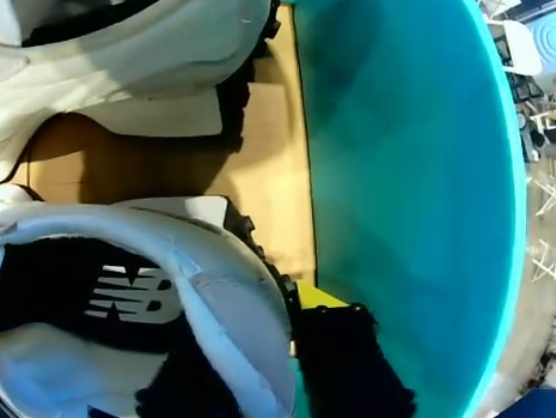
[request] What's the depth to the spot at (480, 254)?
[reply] It's roughly 58 mm from the lens.
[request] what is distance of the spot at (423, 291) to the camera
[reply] About 82 mm from the camera.
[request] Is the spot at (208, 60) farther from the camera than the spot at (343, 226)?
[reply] no
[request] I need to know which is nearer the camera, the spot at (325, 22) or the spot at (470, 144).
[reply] Should be the spot at (470, 144).
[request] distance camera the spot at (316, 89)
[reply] That's 146 mm.
